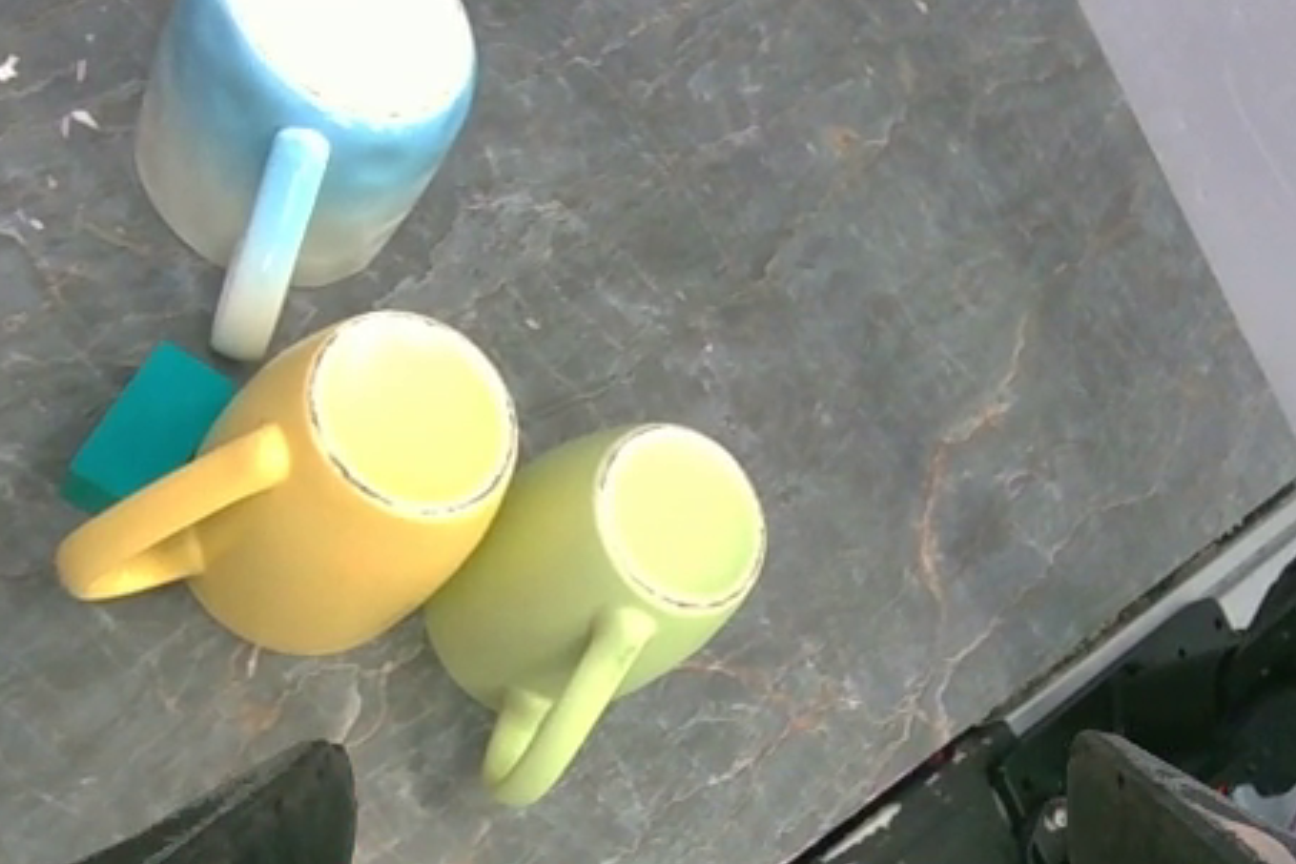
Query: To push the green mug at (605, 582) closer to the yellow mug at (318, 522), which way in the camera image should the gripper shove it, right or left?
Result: left
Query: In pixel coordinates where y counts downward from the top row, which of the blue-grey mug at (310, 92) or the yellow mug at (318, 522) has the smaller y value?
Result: the blue-grey mug
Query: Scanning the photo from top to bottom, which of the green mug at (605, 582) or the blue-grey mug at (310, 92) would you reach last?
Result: the green mug
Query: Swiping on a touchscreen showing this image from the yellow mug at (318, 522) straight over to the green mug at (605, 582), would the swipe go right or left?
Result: right
